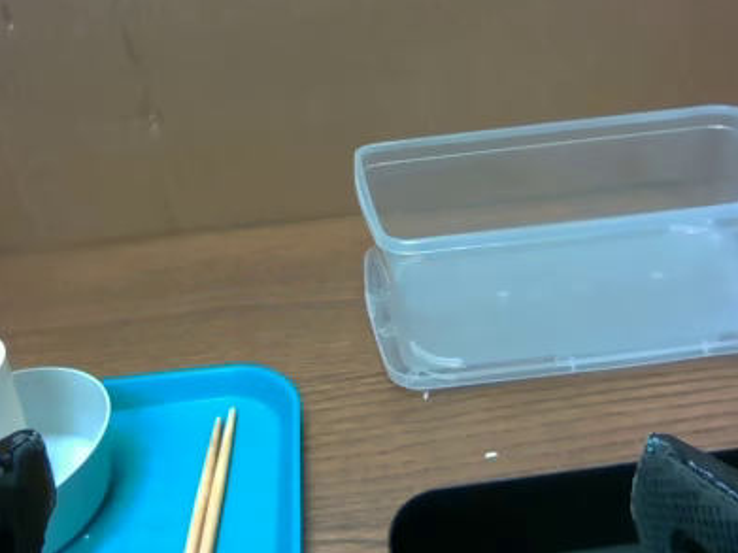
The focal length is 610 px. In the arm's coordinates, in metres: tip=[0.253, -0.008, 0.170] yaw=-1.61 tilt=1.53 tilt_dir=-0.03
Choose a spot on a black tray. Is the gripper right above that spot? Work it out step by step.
Black tray: at (535, 518)
Going straight down, the gripper lands: below the image
Error right in the image ≈ 0.067 m
Error up in the image ≈ 0.114 m
Image right, in the arm's axes = (cos(yaw), sin(yaw)) = (cos(-1.61), sin(-1.61)) = (-0.039, -0.999)
Image up, in the arm's axes = (-sin(yaw), cos(yaw)) = (0.999, -0.039)
Move = error right * image right + error up * image up = 0.067 * (-0.039, -0.999) + 0.114 * (0.999, -0.039) = (0.111, -0.071) m
New position = tip + move = (0.253, -0.008) + (0.111, -0.071) = (0.364, -0.079) m
Length of the move = sqrt(0.111^2 + (-0.071)^2) = 0.132 m
Lined up (within 0.02 m)? 0.132 >= 0.02, so no
